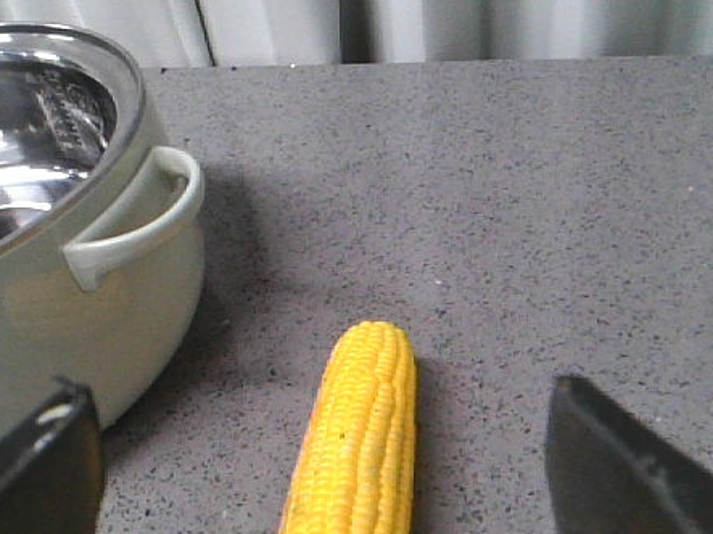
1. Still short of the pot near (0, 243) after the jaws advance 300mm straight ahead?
nope
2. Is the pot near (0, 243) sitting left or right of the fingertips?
left
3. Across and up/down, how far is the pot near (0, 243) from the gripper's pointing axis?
116mm to the left / 40mm down
